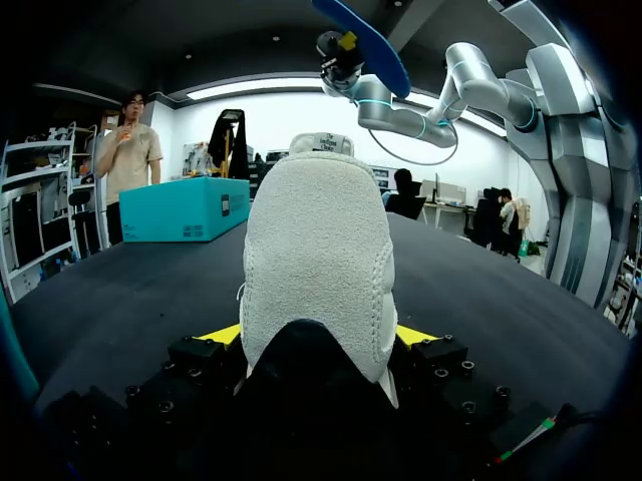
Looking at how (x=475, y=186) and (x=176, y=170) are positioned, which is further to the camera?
(x=475, y=186)

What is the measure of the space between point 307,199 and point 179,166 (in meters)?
3.966

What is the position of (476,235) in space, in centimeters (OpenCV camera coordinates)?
(237.0, -14.7, 254.9)

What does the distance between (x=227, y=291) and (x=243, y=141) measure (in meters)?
2.484

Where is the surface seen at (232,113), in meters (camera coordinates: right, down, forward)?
(-1.024, -1.555, 1.993)

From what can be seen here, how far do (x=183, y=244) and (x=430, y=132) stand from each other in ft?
2.664

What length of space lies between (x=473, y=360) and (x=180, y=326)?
0.243m

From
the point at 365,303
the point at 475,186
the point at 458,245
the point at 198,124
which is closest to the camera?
the point at 365,303

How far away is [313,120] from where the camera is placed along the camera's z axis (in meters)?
2.900

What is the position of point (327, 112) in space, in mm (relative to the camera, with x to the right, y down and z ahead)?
(130, -2102, 2879)

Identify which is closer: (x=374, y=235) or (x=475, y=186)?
(x=374, y=235)

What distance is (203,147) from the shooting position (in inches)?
112.47

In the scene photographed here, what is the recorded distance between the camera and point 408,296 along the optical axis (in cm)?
21.8

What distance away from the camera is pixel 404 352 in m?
0.076

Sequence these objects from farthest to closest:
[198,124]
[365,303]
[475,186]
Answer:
[475,186], [198,124], [365,303]

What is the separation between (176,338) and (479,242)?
3532 millimetres

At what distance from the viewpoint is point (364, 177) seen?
2.95 inches

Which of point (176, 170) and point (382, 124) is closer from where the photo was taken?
point (382, 124)

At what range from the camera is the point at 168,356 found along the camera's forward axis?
11.1 centimetres

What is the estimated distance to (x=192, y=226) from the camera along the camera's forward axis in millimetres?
401

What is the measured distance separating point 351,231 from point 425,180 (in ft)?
11.866

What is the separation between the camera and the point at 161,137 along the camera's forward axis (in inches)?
97.65

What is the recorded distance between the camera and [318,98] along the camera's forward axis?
2816mm
